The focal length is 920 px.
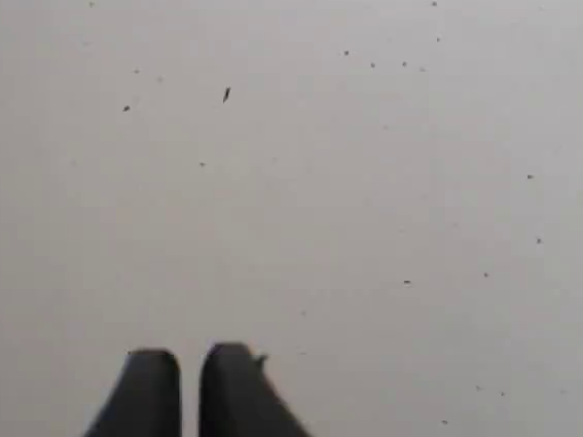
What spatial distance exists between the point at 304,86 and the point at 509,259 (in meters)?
0.074

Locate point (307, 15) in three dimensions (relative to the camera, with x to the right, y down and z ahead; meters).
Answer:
(0.005, -0.057, 0.263)

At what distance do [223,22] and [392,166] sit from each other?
6.3 cm

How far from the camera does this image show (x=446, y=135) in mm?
268

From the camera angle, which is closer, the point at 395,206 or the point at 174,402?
the point at 174,402

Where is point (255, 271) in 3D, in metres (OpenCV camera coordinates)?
(-0.010, 0.015, 0.262)

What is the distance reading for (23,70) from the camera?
0.837ft

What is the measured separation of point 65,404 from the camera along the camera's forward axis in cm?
25.6

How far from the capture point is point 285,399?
26.3 cm

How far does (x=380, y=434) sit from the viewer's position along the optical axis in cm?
26.5

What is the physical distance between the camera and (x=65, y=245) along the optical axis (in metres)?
0.256

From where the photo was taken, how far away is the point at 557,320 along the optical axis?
0.270 m

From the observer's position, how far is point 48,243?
0.256 meters

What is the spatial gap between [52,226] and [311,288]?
7.5cm

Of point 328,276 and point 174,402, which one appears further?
point 328,276

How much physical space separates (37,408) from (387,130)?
0.412 feet

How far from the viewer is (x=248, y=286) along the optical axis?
0.859 ft

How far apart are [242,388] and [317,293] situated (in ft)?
0.529

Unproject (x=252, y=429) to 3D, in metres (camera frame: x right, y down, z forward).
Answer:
(-0.004, 0.021, 0.093)

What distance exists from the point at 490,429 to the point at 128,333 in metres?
0.104

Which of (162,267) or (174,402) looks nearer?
(174,402)
